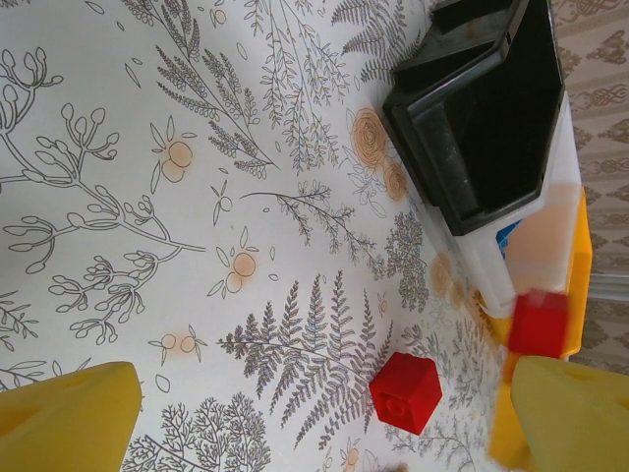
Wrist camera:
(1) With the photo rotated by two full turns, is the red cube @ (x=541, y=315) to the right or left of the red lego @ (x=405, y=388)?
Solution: right
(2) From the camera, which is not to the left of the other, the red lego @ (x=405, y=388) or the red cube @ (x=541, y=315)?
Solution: the red cube
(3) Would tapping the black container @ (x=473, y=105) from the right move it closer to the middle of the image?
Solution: yes
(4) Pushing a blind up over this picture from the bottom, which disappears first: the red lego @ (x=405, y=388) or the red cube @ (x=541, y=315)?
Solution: the red lego
